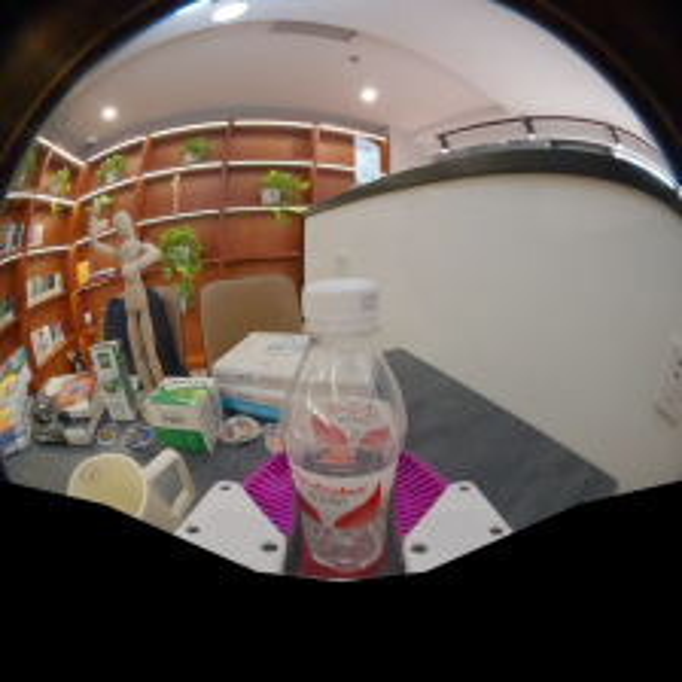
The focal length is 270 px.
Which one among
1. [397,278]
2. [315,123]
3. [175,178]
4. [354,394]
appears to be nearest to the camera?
[354,394]

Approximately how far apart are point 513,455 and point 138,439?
536 mm

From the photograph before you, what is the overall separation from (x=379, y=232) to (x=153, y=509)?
71.6 centimetres

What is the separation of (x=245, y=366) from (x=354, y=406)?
31.2 centimetres

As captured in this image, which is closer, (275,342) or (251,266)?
(275,342)

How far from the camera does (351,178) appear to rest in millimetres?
2338

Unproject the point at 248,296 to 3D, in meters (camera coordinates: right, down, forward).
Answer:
(-0.353, -0.163, 0.952)

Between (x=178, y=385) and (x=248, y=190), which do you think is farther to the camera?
(x=248, y=190)

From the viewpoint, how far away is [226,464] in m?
0.28

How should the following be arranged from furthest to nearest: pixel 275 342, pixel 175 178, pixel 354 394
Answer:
pixel 175 178 > pixel 275 342 > pixel 354 394

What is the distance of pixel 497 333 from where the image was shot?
38.3 centimetres

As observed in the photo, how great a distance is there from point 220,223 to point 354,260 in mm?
1678

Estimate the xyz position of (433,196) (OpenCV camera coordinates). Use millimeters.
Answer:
(186, -291, 460)

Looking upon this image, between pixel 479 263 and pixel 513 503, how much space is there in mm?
369

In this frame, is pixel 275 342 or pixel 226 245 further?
pixel 226 245

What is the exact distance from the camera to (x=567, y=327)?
0.26 meters

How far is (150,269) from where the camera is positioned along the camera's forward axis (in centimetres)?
180.1

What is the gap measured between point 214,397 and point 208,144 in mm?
2340

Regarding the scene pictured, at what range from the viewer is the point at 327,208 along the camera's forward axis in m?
0.94

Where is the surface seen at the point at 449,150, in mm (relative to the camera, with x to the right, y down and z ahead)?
(1090, -1928, 2023)

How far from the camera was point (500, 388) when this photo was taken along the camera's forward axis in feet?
1.26

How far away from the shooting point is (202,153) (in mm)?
1576

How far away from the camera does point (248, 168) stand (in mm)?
1944
